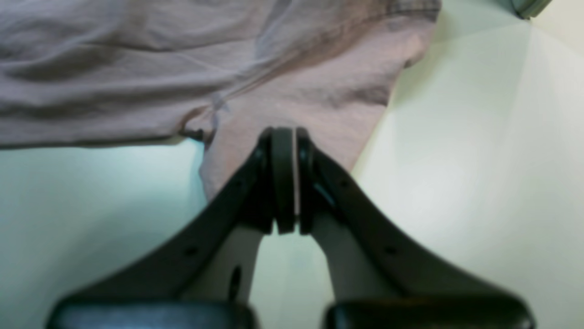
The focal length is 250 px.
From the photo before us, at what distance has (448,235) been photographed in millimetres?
184

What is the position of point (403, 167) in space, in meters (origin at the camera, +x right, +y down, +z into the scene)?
(0.086, 0.002, 0.196)

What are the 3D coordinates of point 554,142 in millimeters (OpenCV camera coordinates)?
(238, -20, 224)

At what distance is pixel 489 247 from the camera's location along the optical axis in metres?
0.185

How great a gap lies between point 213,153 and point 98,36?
0.129 meters

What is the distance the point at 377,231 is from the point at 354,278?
15 millimetres

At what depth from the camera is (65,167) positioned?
0.539 ft

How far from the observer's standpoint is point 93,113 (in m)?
0.176

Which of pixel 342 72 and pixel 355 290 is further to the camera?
pixel 342 72

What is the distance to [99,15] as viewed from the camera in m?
0.194

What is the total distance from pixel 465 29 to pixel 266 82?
0.222 meters

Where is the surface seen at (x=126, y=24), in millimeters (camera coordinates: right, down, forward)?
(-129, -108, 191)

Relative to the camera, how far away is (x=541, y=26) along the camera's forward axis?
0.913 ft

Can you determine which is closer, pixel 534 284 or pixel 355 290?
pixel 355 290

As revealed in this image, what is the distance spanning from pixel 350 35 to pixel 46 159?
0.780ft

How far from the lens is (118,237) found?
0.156 metres

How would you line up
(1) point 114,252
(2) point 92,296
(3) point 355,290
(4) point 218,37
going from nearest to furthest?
(2) point 92,296 → (3) point 355,290 → (1) point 114,252 → (4) point 218,37

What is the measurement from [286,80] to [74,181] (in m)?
0.163

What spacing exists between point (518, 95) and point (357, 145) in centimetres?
17.9

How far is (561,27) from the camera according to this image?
28.4cm

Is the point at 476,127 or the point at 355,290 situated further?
the point at 476,127

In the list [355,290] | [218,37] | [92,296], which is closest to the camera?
[92,296]

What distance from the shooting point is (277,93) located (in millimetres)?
197
